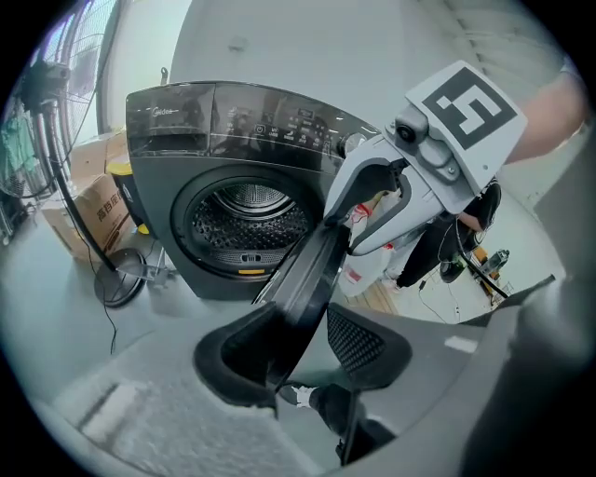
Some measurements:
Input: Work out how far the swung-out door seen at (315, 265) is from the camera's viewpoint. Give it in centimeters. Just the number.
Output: 11.8
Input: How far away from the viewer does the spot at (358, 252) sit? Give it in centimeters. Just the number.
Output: 13.8
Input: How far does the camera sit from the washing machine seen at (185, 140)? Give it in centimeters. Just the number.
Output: 18.2
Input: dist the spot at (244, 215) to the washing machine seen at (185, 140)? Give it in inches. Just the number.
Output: 12.1
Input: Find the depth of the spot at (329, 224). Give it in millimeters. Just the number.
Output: 167
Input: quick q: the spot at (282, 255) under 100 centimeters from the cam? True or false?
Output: True.
